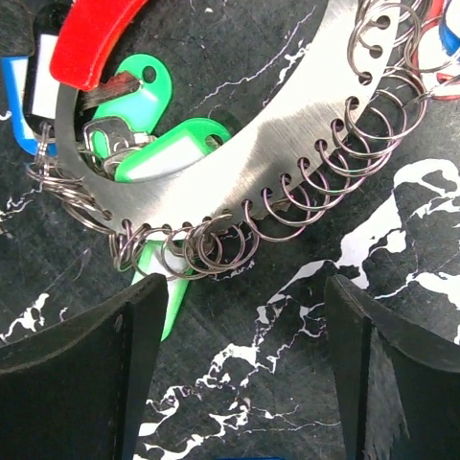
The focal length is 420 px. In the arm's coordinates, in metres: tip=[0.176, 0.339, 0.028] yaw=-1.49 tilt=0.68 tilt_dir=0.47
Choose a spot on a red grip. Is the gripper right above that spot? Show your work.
Red grip: at (99, 18)
Spot straight below the gripper: (254, 271)
Offset right in the picture: about -0.047 m
Offset up in the picture: about 0.089 m
Picture right, in the arm's axes = (cos(yaw), sin(yaw)) = (cos(-1.49), sin(-1.49)) = (0.081, -0.997)
Picture up, in the arm's axes = (-sin(yaw), cos(yaw)) = (0.997, 0.081)
Move = offset right * picture right + offset up * picture up = -0.047 * (0.081, -0.997) + 0.089 * (0.997, 0.081) = (0.085, 0.054) m
New position = tip + move = (0.176, 0.339) + (0.085, 0.054) = (0.261, 0.393) m
Distance to move = sqrt(0.085^2 + 0.054^2) = 0.101 m
Lined up (within 0.02 m)? 0.101 >= 0.02, so no
